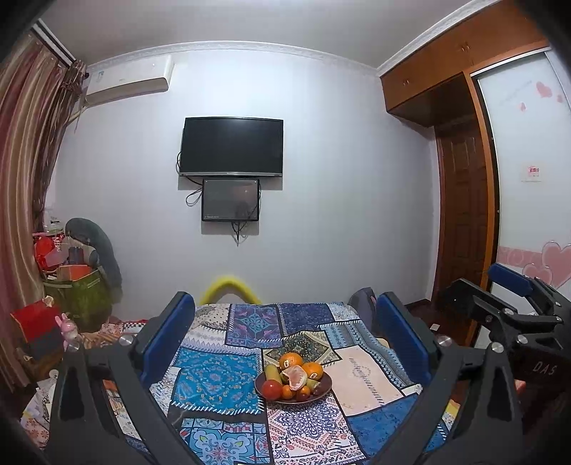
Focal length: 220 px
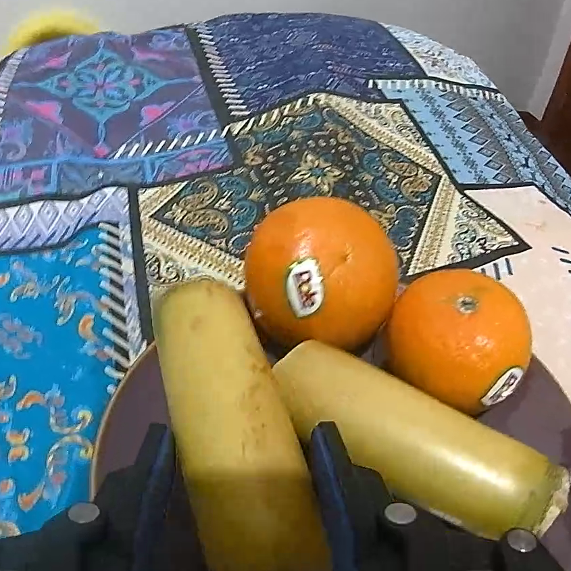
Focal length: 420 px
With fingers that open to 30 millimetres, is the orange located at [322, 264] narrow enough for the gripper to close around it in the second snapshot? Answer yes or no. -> No.
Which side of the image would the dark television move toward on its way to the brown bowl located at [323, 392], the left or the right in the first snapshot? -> Right.
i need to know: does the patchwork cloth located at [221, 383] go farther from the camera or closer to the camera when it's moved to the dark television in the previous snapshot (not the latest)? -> Farther.
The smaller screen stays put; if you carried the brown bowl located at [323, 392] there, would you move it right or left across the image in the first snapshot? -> Left.
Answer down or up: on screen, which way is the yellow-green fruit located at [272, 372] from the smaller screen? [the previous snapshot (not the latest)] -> Down.
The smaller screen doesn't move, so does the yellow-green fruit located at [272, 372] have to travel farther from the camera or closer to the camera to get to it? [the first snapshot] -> Farther.
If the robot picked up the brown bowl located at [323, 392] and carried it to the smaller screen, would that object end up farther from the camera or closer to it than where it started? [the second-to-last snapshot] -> Farther.
